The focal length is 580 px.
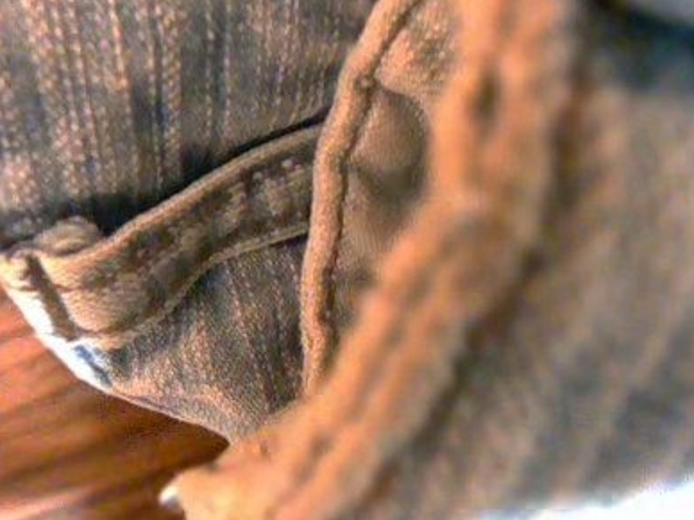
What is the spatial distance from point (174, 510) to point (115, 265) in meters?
0.047

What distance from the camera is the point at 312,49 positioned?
2.64 inches

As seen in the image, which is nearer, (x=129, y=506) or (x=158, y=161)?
(x=158, y=161)

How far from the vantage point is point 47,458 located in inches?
3.08

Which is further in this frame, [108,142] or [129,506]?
[129,506]

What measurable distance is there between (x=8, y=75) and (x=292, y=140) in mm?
30

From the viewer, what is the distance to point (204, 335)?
74 millimetres

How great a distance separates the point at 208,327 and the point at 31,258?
0.022 metres

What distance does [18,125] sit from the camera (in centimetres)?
5.9

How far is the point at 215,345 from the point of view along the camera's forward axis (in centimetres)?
7.5

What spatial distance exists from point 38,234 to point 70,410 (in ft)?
0.085

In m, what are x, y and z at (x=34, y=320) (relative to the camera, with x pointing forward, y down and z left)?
(0.067, 0.007, 0.036)

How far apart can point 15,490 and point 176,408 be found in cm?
2.4

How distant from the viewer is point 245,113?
6.7 centimetres

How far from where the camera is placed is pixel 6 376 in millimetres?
71

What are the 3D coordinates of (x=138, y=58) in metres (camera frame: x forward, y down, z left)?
(0.060, -0.021, 0.021)

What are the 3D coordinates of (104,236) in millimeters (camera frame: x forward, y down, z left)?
(66, -3, 27)

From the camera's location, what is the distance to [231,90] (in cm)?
6.6

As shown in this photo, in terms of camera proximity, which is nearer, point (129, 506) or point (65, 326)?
point (65, 326)

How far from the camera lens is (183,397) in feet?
0.252
